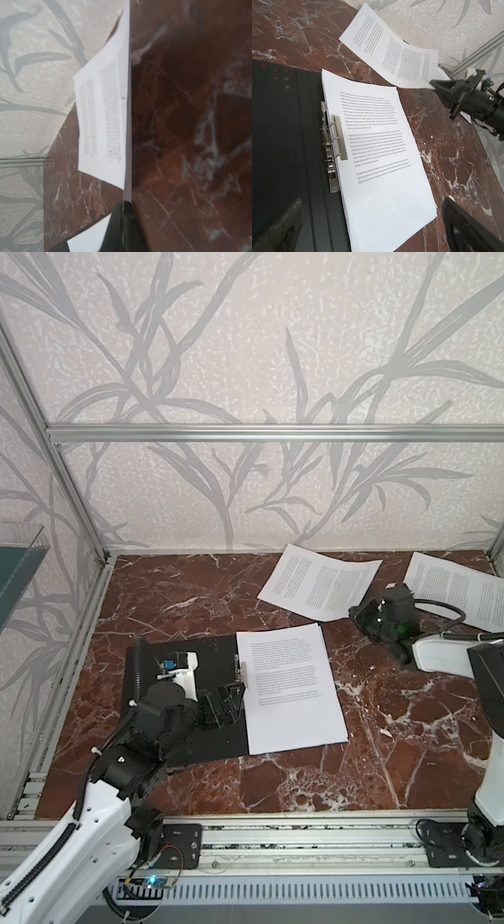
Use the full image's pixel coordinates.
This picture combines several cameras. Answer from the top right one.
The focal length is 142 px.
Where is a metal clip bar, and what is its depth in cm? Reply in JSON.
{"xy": [340, 137], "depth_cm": 22.0}
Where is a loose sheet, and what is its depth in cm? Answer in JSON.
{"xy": [388, 50], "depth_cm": 47.5}
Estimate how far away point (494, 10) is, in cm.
57.1
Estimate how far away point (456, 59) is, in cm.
76.8
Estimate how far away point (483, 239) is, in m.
0.061
